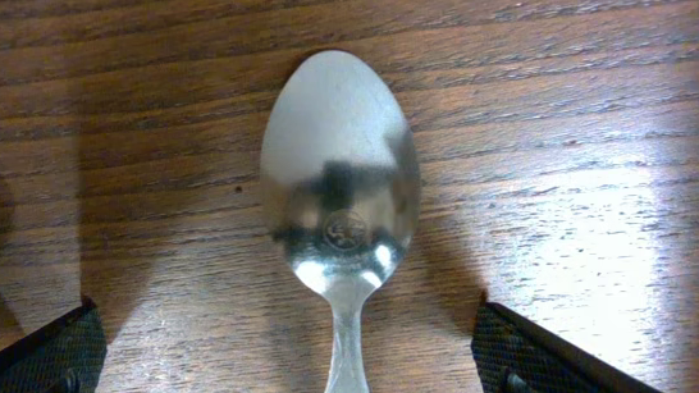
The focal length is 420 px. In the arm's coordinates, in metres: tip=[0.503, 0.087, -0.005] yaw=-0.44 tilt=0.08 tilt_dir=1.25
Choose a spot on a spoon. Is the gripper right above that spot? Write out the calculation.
Spoon: pixel (339, 181)
Spot straight below the gripper: (287, 322)
Gap right in the image ~ 0.009 m
Gap up in the image ~ 0.039 m
Image right, in the arm's axes = (cos(yaw), sin(yaw)) = (cos(-0.44), sin(-0.44)) = (0.905, -0.426)
Image up, in the arm's axes = (-sin(yaw), cos(yaw)) = (0.426, 0.905)
Move = gap right * image right + gap up * image up = 0.009 * (0.905, -0.426) + 0.039 * (0.426, 0.905) = (0.025, 0.031) m
New position = tip + move = (0.503, 0.087) + (0.025, 0.031) = (0.528, 0.118) m
Length of the move = sqrt(0.025**2 + 0.031**2) = 0.040 m
Lined up (within 0.02 m)? 0.040 >= 0.02, so no
